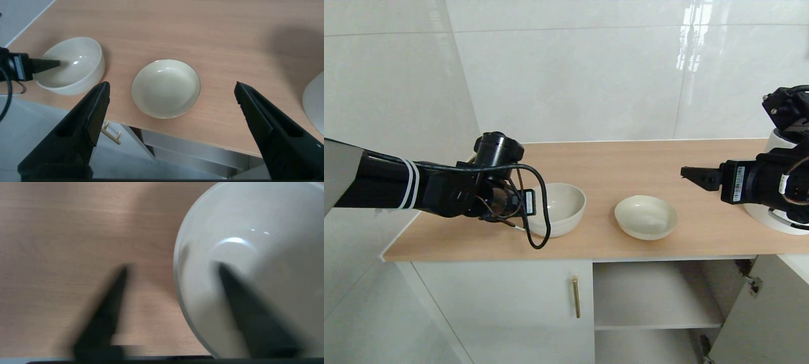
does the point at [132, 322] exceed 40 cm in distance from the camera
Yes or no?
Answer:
No
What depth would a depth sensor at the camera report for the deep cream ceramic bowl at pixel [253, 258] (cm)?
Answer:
20.0 cm
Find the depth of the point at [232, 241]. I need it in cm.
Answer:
19.2 cm
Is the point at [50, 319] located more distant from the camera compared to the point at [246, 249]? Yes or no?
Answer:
No
